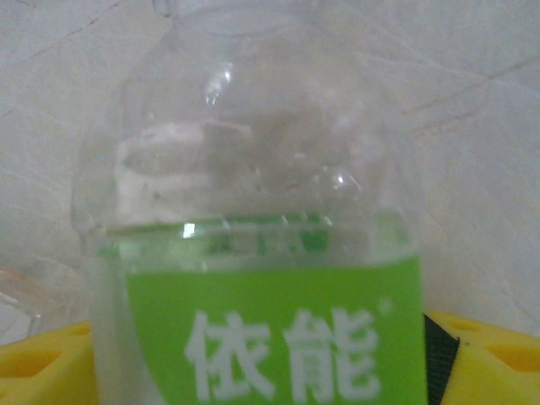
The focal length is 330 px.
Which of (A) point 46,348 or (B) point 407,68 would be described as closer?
(A) point 46,348

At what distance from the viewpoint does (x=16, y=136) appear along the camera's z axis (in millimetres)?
104

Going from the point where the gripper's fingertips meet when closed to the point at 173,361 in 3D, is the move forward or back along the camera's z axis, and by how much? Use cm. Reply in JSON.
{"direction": "back", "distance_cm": 4.2}

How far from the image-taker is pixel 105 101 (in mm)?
100

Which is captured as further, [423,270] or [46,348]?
[423,270]

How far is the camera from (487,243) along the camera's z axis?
9.2cm

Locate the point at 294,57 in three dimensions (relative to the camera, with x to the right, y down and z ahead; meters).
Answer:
(0.008, -0.041, 0.094)

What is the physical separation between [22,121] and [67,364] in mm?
80

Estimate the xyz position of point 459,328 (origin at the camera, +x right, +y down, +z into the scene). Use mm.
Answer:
(46, 30, 78)

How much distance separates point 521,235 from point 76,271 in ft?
0.438

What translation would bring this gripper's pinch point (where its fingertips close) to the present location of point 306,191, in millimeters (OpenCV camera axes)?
(10, -38, 1)

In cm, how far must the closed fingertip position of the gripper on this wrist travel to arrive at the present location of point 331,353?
4.7

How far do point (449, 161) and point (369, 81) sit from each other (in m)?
0.031

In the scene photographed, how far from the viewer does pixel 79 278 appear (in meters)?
0.106

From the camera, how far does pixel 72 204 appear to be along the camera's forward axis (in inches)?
4.10

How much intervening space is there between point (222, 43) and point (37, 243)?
86 mm

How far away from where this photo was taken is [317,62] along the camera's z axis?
93mm

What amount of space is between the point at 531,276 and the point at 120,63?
133 mm

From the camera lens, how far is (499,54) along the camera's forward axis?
0.286ft

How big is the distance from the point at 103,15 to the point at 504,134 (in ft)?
0.392

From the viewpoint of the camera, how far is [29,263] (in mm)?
108

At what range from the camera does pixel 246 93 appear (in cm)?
9.5

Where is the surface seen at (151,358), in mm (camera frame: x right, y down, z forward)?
(-18, 25, 52)

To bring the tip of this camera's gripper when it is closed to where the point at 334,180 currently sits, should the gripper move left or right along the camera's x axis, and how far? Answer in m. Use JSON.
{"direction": "right", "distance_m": 0.018}
